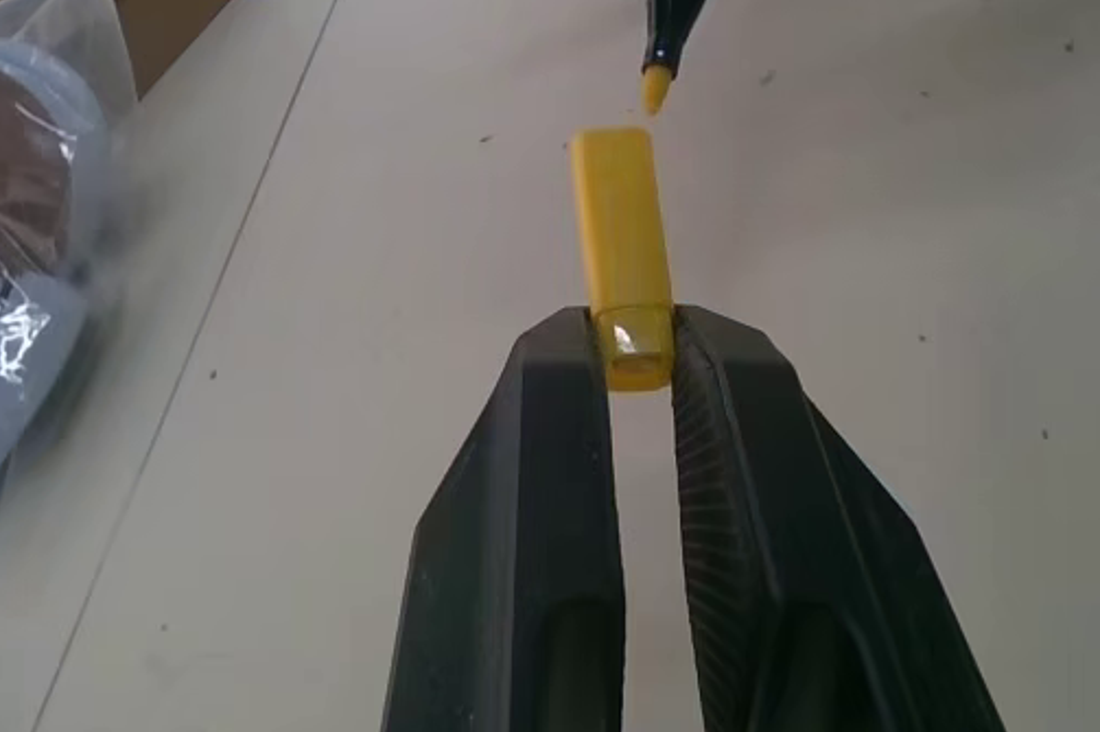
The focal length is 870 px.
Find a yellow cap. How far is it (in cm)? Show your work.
Pixel: (615, 167)
Edge pixels: (608, 129), (641, 389)
Size in pixels = sqrt((641 - 608)^2 + (389 - 129)^2) = 262 px
Real size: about 3.3 cm
Distance from the camera = focal length * real size / size in pixels = 870 * 3.3 / 262 = 11.0 cm
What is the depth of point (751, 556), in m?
0.06
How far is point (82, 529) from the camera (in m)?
0.28
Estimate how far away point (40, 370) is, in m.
0.31
